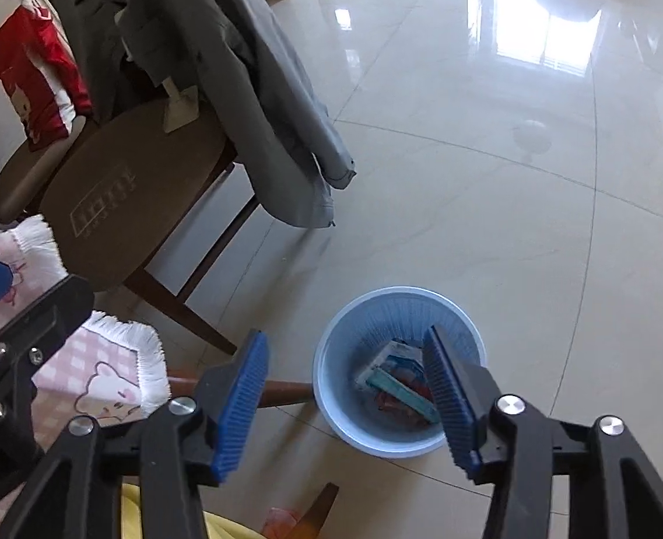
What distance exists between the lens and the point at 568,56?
95.5 centimetres

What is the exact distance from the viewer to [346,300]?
0.813 metres

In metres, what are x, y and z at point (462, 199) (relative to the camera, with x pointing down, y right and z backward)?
(-0.171, 0.324, -0.841)

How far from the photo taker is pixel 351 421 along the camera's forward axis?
54.5 cm

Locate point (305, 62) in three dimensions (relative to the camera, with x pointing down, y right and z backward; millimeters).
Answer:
(-797, -107, -1223)

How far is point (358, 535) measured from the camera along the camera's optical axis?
0.601 m

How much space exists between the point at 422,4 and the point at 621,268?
53.48 inches

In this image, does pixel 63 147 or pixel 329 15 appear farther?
pixel 329 15

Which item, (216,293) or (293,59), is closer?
(293,59)

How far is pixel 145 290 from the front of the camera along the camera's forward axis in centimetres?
54.2

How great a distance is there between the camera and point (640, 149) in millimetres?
754

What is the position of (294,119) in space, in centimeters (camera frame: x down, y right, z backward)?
(-23.5, -6.0, -53.1)

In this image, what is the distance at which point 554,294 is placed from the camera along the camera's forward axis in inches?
27.36

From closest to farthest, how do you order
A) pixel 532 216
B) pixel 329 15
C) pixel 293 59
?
1. pixel 293 59
2. pixel 532 216
3. pixel 329 15

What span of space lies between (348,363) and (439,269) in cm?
32.0

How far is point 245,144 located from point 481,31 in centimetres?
117.9

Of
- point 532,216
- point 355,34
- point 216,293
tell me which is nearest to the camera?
point 532,216

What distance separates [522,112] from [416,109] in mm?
332

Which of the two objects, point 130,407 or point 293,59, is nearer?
point 130,407

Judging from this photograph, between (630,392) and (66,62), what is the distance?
5.247 ft

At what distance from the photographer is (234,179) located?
1040 millimetres

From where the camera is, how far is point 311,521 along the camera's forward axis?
46.8cm
